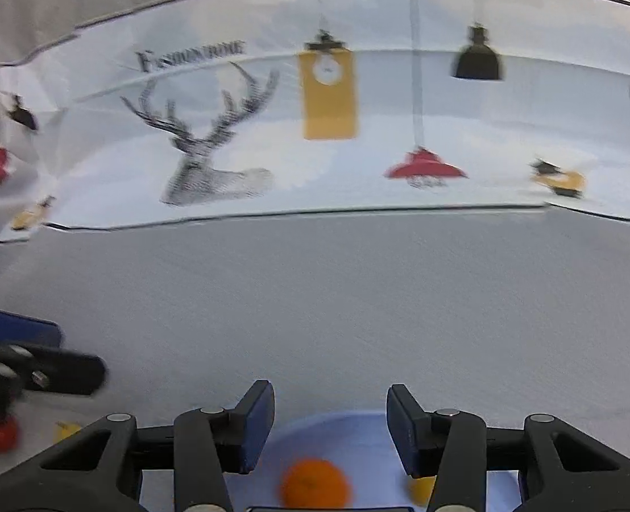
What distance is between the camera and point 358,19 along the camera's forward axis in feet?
1.342

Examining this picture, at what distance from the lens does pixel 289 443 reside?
225 mm

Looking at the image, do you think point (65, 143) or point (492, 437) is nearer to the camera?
point (492, 437)

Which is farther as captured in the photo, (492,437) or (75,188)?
(75,188)

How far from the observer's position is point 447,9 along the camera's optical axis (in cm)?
38.8

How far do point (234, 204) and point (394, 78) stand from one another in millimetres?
221

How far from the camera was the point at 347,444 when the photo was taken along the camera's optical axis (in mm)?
228

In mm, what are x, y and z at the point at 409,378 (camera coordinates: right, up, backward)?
(62, -79, -267)

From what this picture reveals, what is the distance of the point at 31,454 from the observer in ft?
0.793

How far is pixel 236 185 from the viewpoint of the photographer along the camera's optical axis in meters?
0.438

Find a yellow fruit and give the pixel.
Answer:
(66, 429)

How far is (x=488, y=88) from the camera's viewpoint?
1.395 feet

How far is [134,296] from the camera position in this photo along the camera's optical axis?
13.64 inches

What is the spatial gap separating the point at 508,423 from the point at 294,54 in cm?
41.4

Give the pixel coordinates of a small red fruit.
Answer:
[0, 434]

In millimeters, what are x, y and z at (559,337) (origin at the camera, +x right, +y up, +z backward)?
(179, -56, -272)

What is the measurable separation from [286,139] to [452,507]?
0.456 metres

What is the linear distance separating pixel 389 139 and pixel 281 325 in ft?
0.839

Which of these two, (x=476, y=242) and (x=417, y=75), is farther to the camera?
(x=417, y=75)
